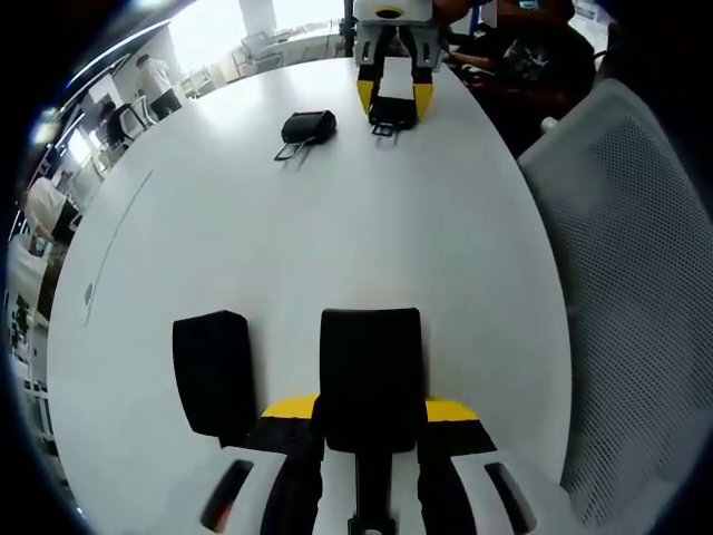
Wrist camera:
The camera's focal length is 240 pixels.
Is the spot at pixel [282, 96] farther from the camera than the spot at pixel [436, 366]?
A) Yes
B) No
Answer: A)
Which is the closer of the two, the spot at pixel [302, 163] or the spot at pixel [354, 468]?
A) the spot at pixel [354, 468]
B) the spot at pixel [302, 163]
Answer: A)
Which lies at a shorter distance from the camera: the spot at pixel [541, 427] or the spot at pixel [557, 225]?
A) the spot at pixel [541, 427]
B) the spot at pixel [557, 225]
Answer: A)
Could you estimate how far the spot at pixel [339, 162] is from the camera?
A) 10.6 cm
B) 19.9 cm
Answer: B)
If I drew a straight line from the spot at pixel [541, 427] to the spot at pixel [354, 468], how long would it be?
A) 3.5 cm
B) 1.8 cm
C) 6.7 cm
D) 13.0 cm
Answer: D)
